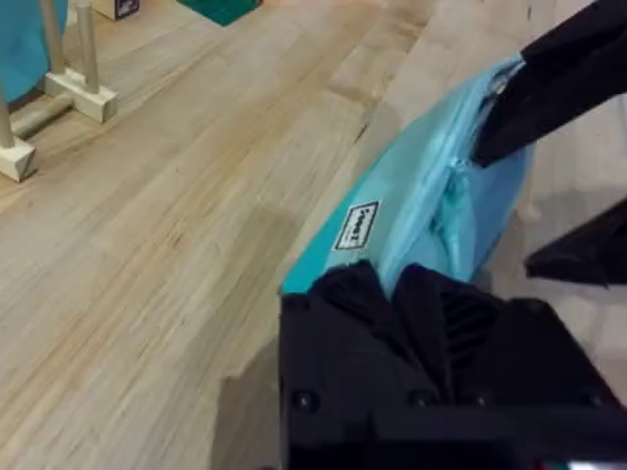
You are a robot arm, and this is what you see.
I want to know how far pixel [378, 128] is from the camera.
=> The camera is 376 mm from pixel [378, 128].
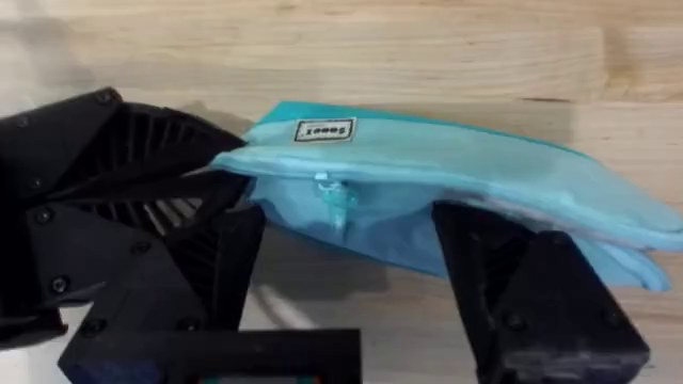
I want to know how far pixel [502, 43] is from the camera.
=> The camera is 243 mm from pixel [502, 43].
